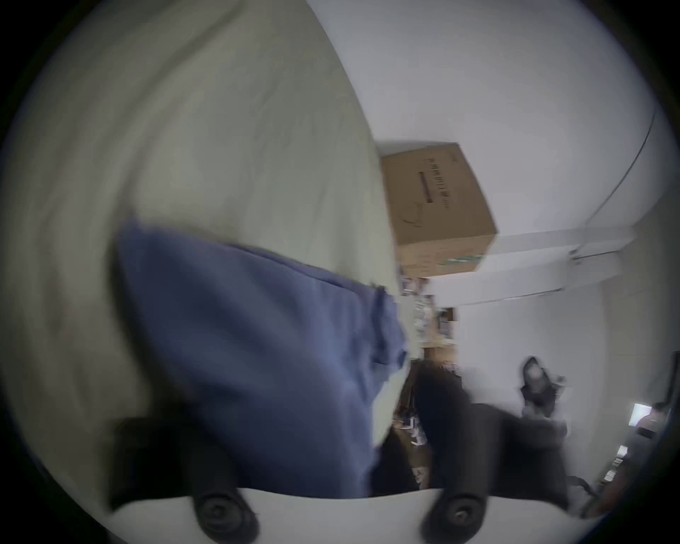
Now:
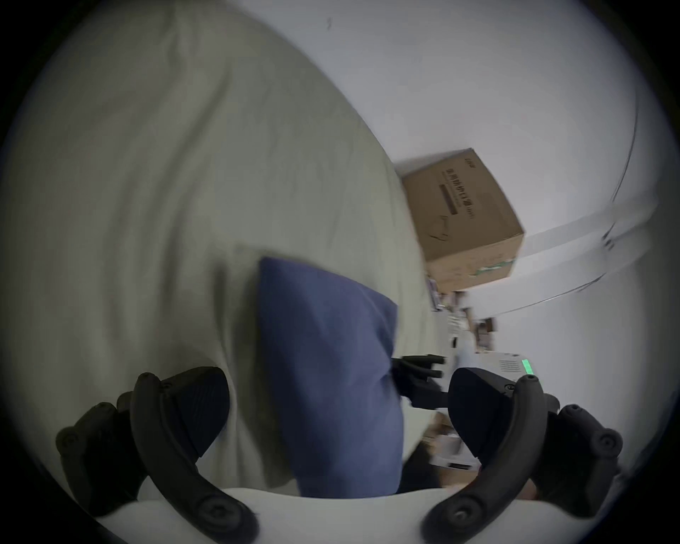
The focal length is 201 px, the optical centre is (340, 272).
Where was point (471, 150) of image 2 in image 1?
[456, 145]
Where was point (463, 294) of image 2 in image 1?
[428, 281]
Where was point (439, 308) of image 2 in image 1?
[405, 293]
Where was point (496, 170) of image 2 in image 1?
[477, 168]
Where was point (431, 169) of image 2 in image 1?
[412, 155]
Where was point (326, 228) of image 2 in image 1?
[313, 197]
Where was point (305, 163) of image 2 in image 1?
[297, 123]
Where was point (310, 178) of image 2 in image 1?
[300, 139]
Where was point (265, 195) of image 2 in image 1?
[251, 147]
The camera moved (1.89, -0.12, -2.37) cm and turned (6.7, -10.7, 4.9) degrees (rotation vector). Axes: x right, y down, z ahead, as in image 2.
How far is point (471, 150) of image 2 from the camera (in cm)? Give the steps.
Match in image 1: (456, 145)
Lens distortion: too large to triangulate
Depth ≈ 86.3 cm
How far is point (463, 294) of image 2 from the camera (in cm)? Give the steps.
Match in image 1: (428, 281)
Lens distortion: too large to triangulate
Depth ≈ 260.8 cm
